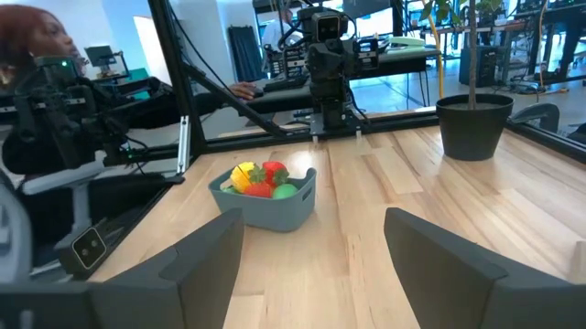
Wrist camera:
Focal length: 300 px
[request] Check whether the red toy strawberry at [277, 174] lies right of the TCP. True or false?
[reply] false
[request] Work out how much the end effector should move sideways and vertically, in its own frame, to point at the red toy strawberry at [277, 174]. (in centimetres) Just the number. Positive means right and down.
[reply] (-3, 11)
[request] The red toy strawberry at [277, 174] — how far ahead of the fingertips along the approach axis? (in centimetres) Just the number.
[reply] 31
